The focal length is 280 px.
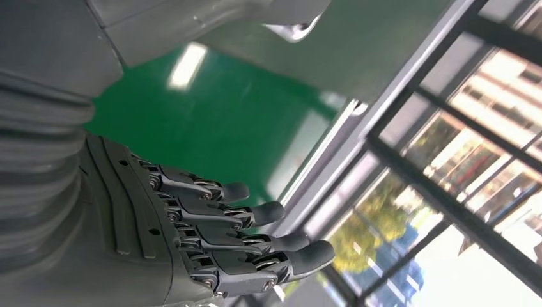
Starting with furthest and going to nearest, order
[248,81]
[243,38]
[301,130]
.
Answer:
[301,130] → [248,81] → [243,38]

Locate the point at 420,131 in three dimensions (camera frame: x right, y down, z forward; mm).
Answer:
(1303, -224, 2381)

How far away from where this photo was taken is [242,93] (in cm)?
46.4

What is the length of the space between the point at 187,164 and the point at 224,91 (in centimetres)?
15.7

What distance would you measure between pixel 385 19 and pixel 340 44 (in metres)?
0.090

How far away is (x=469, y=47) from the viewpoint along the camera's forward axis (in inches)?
83.23

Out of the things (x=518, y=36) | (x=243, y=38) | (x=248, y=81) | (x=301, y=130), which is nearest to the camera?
(x=243, y=38)

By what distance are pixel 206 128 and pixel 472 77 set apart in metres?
2.435

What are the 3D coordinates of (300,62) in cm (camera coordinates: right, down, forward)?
(4.1, -13.3, 38.9)

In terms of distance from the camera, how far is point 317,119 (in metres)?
0.635

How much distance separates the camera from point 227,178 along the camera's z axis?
1.964 ft

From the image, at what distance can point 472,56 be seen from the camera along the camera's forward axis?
2.116 meters

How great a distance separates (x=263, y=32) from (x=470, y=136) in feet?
8.010

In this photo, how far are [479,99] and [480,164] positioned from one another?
505 mm

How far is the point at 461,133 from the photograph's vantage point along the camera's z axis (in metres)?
2.203

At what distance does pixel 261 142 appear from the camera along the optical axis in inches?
22.86

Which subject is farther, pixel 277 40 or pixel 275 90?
pixel 275 90

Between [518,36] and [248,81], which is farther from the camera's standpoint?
[518,36]

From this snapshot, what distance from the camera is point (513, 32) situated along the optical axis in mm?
1928

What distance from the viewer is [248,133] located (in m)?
0.541

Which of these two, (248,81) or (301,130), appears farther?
(301,130)

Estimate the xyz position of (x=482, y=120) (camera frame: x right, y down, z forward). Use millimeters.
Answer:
(1647, -285, 2117)

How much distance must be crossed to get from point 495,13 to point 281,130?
2.352m
